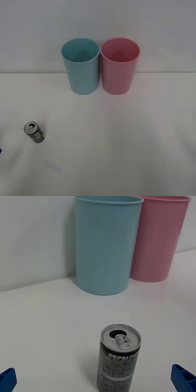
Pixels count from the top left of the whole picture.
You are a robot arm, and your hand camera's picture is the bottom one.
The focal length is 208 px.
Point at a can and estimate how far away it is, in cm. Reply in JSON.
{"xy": [119, 361], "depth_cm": 25.7}
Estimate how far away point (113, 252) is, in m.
0.483
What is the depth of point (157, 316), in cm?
48.2
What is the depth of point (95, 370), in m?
0.349
